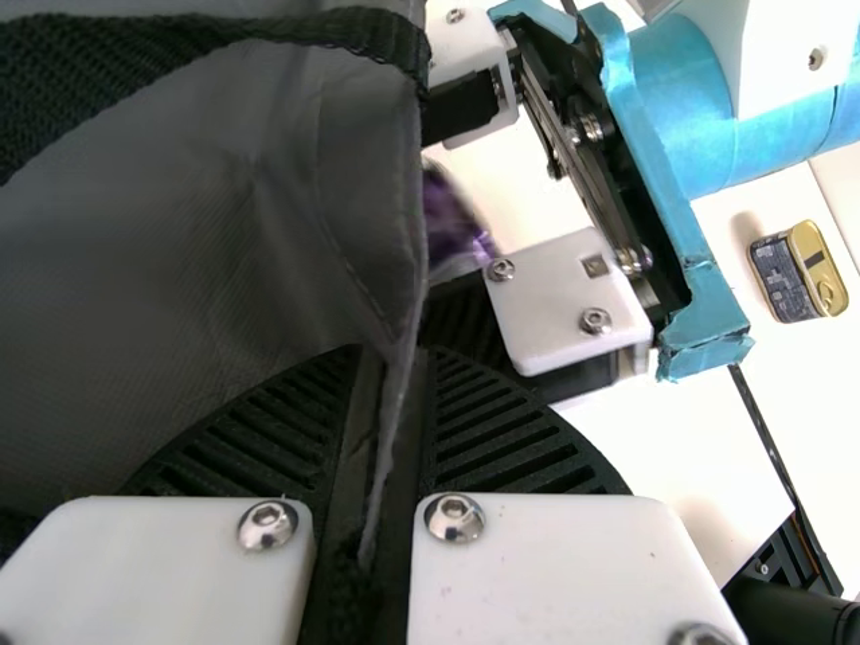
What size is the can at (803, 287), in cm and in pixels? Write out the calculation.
Physical size: about 9.0 cm
Edges: (779, 233), (817, 317)
Size in pixels = sqrt((817 - 779)^2 + (317 - 233)^2) = 92 px
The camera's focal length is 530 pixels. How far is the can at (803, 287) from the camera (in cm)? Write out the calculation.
Depth = focal length * physical size / size in pixels = 530 * 9.0 / 92 = 51.8 cm
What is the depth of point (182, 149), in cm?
19.7
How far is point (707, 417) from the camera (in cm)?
46.2
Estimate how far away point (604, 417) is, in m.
0.41
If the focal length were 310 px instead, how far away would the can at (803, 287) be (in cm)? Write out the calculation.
Depth = focal length * physical size / size in pixels = 310 * 9.0 / 92 = 30.3 cm
